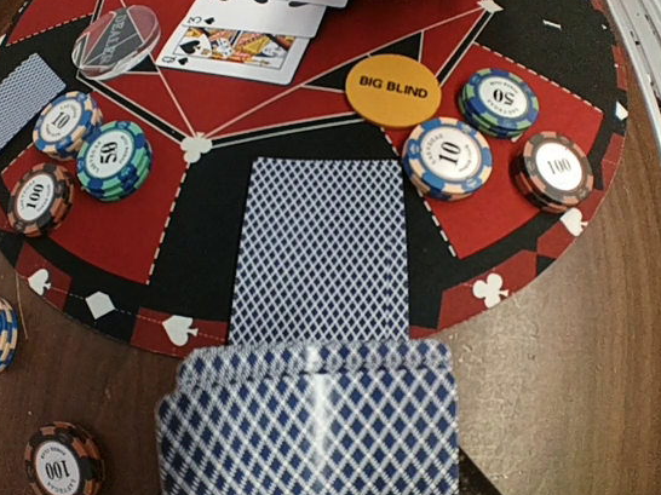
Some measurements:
which one closer to camera, the point at column 118, row 17 or the point at column 271, row 409?

point at column 271, row 409

Tell me by how much the point at column 596, row 465 is farther from the camera than the point at column 314, row 484. (in mm) A rough figure will do.

78

Camera distance of the point at column 452, row 327, in mm? A rough figure will do.

161

Give the depth of the point at column 51, row 184 relative to the camera. (in mm) A rough figure will do.

173

How far does the point at column 419, row 23 lie from the point of view of this shot, in mm? A rough figure will do.

215

How far from the point at column 271, row 409 is the point at column 314, row 484, in mm? A rough figure will do.

15

